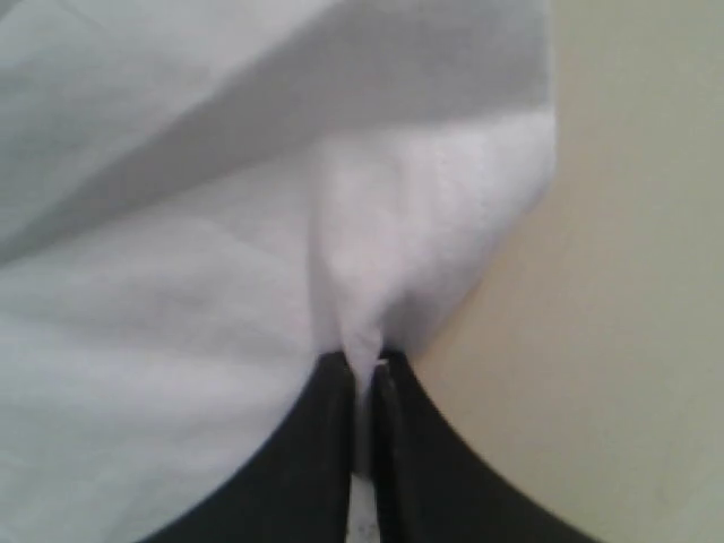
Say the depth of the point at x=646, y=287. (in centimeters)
Depth: 11.3 centimeters.
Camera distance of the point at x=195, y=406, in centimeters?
11.4 centimeters from the camera.
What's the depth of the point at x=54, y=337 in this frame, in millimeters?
Close to 111 millimeters.
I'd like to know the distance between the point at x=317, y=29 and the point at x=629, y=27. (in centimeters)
roughly 5.4 centimeters
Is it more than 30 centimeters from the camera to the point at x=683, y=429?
No.
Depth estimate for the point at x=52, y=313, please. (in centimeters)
The point at x=52, y=313 sits about 11.0 centimeters away.
